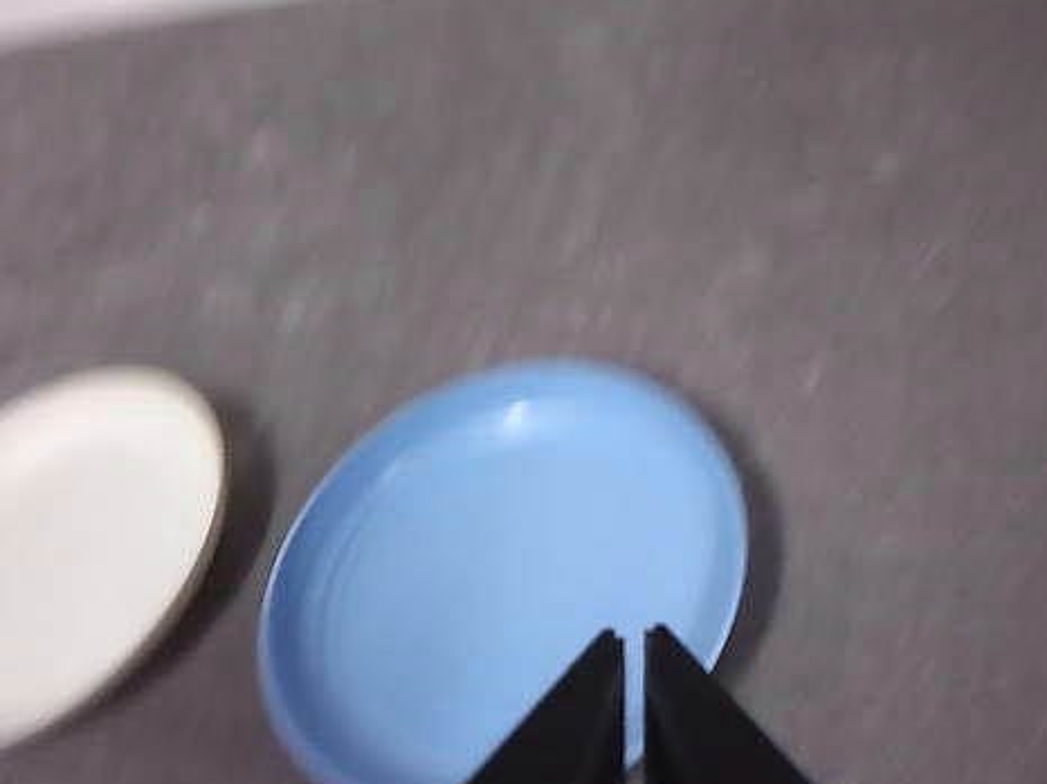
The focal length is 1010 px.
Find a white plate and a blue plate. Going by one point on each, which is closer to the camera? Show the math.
White plate: at (59, 529), depth ≈ 50.7 cm
Blue plate: at (533, 506), depth ≈ 43.6 cm
Comparison: 43.6 < 50.7
Closer: blue plate
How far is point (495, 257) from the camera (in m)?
0.546
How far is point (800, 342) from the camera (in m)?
0.457
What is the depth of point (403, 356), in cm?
52.1
